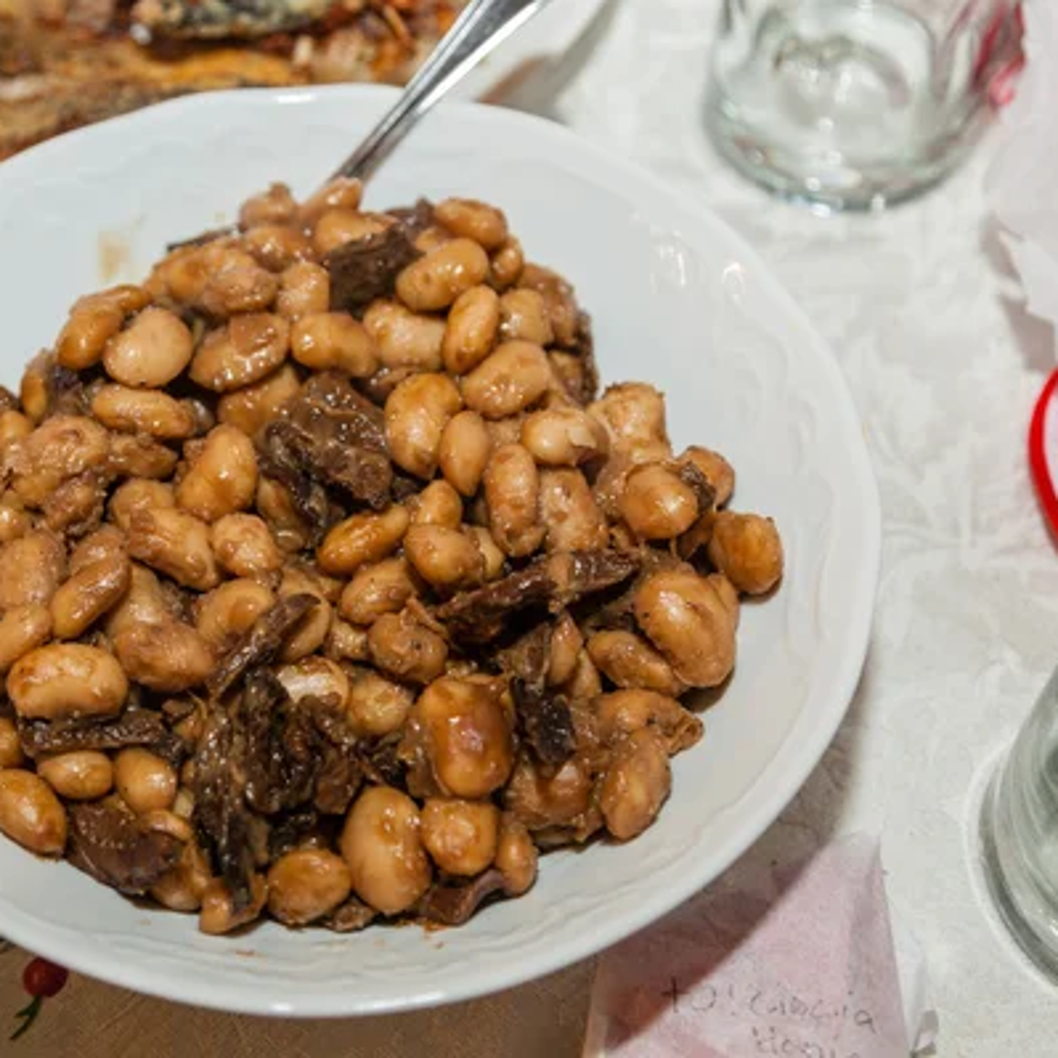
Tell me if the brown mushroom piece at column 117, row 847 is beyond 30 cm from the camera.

Yep

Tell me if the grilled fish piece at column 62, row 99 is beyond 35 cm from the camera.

Yep

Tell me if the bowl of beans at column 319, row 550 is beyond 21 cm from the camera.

Yep

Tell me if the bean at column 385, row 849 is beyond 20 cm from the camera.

Yep

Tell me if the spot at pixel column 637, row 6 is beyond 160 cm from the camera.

Nope

